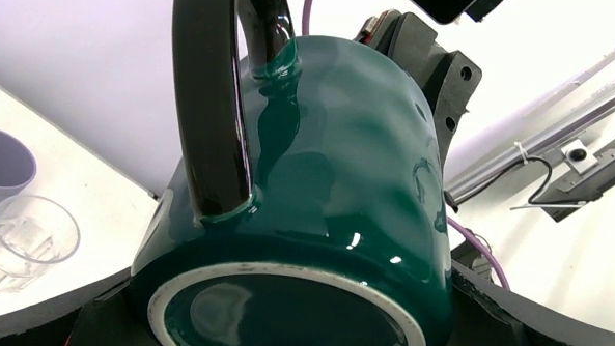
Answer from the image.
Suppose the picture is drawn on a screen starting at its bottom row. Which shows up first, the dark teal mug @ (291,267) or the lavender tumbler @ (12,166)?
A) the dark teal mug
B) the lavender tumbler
A
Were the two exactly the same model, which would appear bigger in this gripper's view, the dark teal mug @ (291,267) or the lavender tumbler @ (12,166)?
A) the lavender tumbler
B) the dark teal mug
B
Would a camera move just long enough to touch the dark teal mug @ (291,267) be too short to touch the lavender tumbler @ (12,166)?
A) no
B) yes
B
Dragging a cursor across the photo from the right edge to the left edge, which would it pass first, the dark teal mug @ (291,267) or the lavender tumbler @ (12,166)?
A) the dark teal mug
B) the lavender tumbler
A
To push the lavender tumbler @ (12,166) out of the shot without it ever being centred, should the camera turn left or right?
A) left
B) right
B
